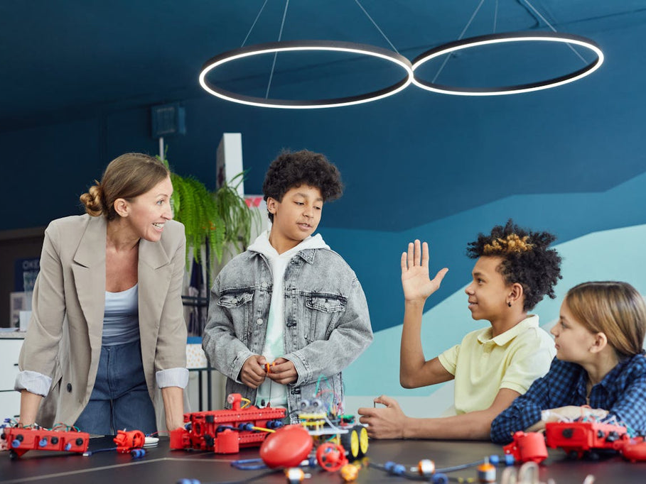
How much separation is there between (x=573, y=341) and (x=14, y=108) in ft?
18.2

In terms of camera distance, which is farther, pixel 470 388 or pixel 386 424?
pixel 470 388

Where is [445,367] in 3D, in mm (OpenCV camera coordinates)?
(394, 404, 2382)

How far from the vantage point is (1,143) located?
6.67 metres

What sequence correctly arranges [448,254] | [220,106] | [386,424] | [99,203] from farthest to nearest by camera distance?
[220,106] > [448,254] > [99,203] > [386,424]

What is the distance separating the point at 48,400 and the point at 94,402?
0.12 metres

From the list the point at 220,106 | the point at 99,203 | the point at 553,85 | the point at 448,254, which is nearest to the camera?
the point at 99,203

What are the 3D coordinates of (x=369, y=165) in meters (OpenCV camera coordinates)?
(0.32, -0.53, 5.11)

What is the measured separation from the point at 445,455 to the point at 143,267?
41.4 inches

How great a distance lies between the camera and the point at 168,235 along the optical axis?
2.17 m

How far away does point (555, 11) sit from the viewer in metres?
4.43

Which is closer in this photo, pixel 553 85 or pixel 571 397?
pixel 571 397

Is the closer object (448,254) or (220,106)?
(448,254)

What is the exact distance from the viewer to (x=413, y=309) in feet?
7.74

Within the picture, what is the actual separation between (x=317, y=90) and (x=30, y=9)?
1957 mm

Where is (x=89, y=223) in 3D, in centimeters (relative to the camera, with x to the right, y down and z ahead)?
(-65, -5, 209)

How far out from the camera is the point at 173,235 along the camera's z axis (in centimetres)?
218

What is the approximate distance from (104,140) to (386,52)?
373 cm

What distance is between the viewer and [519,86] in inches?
151

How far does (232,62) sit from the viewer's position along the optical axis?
5.16 metres

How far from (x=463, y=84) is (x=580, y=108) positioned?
2.53ft

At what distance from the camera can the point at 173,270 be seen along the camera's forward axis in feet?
6.99

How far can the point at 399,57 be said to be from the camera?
10.4ft
